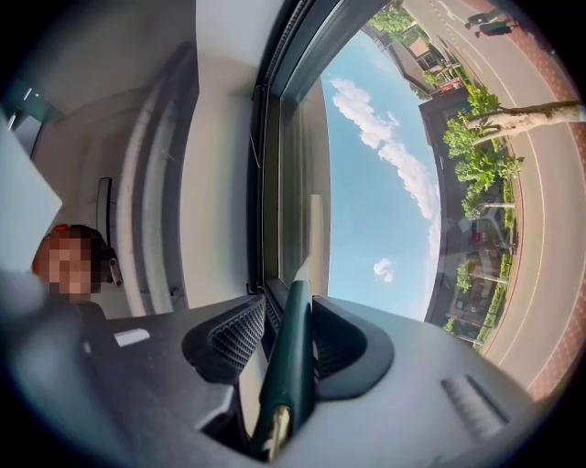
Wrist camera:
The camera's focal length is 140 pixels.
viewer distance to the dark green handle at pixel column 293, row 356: 0.055m.
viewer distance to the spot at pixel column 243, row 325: 0.070m.
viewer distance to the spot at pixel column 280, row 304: 0.301m.
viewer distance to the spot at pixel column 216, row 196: 0.452m.
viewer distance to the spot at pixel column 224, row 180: 0.460m.
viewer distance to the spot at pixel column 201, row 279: 0.439m.
